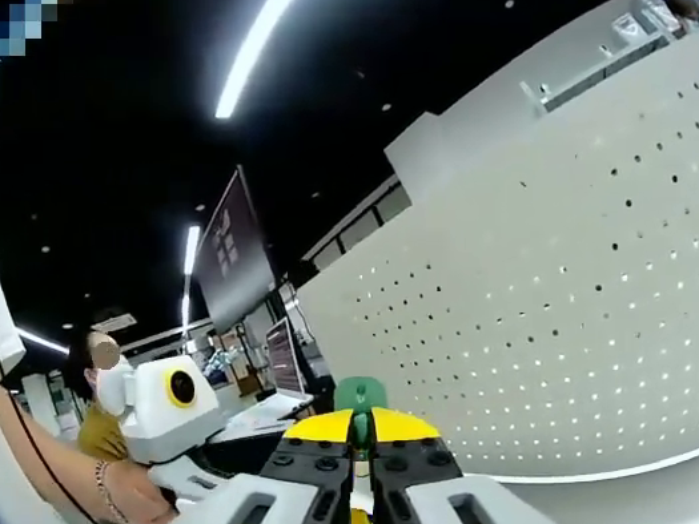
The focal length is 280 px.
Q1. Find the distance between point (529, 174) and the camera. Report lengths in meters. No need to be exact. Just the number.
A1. 0.19

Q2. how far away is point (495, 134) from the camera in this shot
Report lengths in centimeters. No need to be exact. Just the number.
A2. 223

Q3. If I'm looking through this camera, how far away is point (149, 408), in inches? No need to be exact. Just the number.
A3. 5

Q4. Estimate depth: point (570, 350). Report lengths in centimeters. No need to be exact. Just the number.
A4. 18

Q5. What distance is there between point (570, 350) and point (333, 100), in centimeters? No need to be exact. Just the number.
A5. 264

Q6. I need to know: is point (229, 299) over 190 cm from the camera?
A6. No

